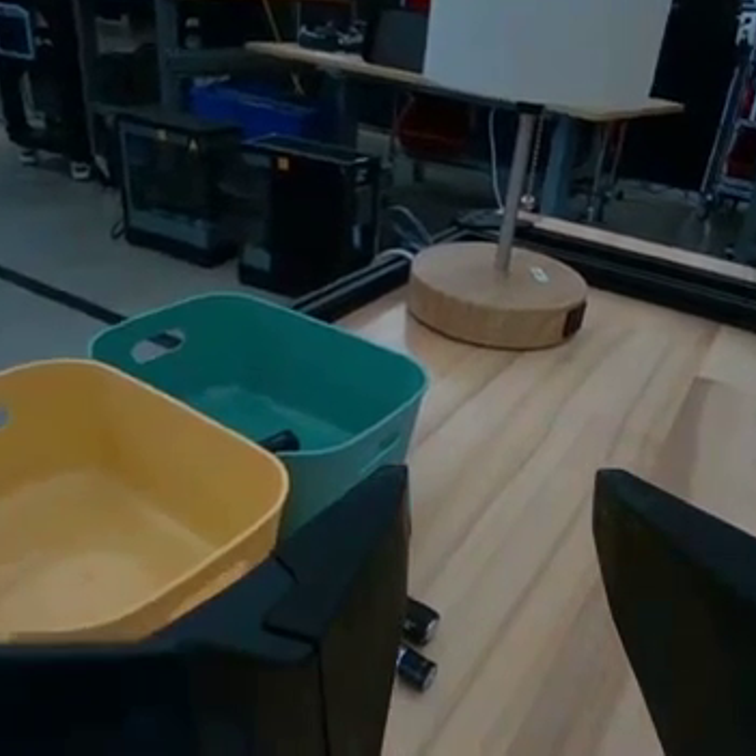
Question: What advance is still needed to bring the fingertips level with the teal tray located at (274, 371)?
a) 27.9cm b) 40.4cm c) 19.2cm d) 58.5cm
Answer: a

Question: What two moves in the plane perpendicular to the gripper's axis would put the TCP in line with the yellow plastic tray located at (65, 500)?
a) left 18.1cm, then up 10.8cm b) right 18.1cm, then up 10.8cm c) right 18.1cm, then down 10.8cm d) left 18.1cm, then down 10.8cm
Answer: d

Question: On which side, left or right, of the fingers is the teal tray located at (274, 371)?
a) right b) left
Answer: b

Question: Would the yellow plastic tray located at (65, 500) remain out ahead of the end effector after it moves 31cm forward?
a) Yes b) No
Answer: b

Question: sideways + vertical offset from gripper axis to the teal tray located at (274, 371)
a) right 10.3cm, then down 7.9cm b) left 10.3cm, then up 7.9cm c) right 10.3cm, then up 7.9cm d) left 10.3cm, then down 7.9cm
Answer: d

